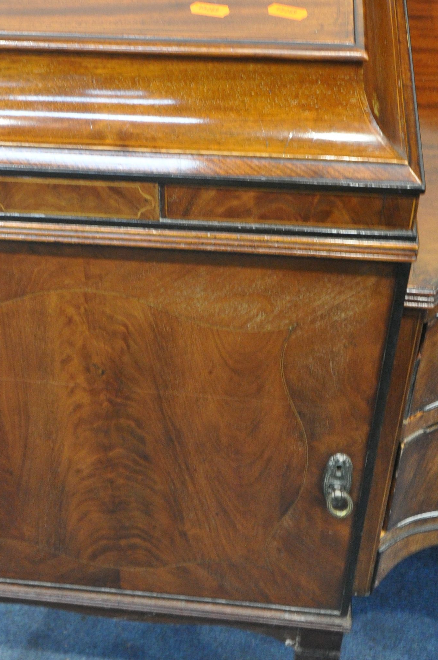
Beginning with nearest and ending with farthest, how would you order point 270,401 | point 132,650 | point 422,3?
point 270,401 < point 422,3 < point 132,650

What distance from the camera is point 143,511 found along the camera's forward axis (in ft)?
2.33

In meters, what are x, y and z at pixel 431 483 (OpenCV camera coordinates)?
(0.18, 0.13, 0.82)

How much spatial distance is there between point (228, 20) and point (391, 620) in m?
0.83

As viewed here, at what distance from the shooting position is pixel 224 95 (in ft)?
1.57

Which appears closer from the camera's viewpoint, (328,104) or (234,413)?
(328,104)

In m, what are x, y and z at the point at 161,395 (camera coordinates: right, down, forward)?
(-0.04, 0.04, 0.62)

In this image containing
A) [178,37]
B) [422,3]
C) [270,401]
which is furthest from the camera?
[422,3]

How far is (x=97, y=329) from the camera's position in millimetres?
583

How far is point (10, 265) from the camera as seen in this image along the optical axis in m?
0.55

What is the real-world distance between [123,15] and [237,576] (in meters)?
0.45

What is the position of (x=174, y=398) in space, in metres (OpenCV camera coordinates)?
(-0.03, 0.04, 0.62)

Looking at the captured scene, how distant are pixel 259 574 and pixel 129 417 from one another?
0.62 feet

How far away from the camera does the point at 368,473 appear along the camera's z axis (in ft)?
2.14

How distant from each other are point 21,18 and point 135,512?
0.38 m

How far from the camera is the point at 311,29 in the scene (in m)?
0.48

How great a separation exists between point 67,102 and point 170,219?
0.09 meters

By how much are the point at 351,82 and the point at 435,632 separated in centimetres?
81

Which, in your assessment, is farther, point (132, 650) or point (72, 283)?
point (132, 650)

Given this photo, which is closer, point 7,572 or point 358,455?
point 358,455

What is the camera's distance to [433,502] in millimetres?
838

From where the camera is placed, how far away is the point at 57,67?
484mm

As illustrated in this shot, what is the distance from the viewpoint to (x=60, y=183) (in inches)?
19.3
